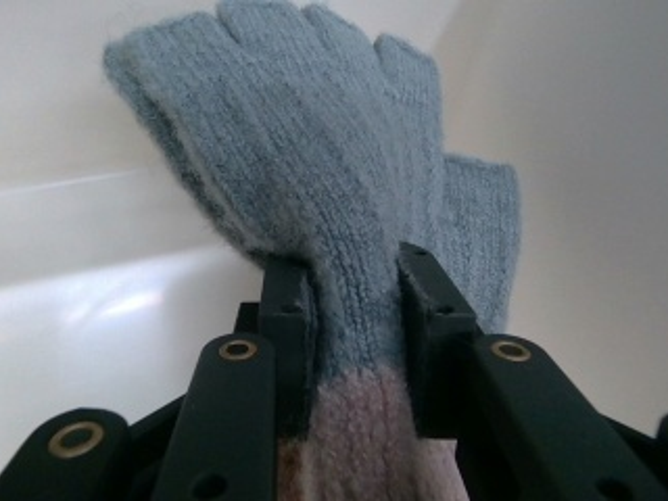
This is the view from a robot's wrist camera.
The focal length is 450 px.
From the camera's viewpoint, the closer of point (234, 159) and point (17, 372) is point (234, 159).
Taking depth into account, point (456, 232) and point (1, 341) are 25.0 cm apart.
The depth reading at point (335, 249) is 9.6 cm.
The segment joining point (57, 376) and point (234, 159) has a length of 21.0 cm.
